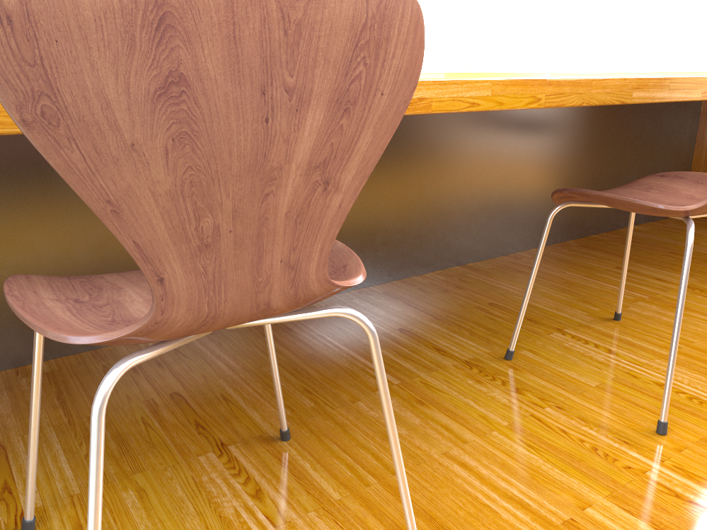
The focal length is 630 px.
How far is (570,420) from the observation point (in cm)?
116

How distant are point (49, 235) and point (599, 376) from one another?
47.3 inches

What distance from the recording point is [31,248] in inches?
51.7

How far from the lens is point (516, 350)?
1.44m

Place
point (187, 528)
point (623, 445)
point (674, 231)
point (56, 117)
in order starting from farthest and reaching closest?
point (674, 231)
point (623, 445)
point (187, 528)
point (56, 117)

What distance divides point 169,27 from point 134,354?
0.29 m

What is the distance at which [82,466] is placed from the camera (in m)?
1.02

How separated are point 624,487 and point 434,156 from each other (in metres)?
1.14

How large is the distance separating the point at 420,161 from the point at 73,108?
4.81ft

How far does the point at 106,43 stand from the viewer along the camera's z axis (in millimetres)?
453

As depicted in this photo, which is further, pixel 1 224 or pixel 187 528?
pixel 1 224

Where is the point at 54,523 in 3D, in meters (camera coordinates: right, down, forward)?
(-0.43, 0.37, 0.89)

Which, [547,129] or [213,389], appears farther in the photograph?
[547,129]

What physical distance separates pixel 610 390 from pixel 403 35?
943 mm

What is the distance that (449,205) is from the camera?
6.45 feet

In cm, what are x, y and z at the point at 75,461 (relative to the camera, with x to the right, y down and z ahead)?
(-46, 32, 104)

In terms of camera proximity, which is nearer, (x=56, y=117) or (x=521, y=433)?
(x=56, y=117)

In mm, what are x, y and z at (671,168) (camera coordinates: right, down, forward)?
(1338, -408, 2640)

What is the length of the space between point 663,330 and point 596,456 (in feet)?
2.10

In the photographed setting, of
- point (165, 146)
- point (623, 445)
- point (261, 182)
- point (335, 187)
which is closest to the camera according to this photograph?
point (165, 146)

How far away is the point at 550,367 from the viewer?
136cm

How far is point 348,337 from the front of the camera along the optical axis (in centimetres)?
151

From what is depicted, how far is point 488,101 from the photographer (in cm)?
95
